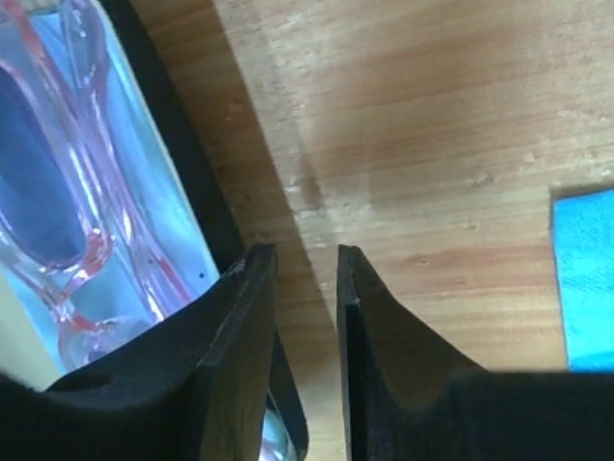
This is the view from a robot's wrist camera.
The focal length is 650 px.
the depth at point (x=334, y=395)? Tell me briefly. It's roughly 20.3 cm from the lens.
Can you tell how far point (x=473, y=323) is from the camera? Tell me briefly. 17.3 cm, roughly.
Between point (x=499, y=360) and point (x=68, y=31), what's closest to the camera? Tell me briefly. Point (x=68, y=31) is closest.
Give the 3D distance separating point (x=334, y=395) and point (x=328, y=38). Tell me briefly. roughly 11.2 cm
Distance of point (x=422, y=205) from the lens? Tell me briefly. Somewhere near 15.6 cm.
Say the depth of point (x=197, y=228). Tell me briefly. Around 14.7 cm.
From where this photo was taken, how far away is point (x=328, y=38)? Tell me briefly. Maybe 13.7 cm.
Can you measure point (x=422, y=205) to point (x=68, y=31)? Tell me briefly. My estimate is 8.7 cm.
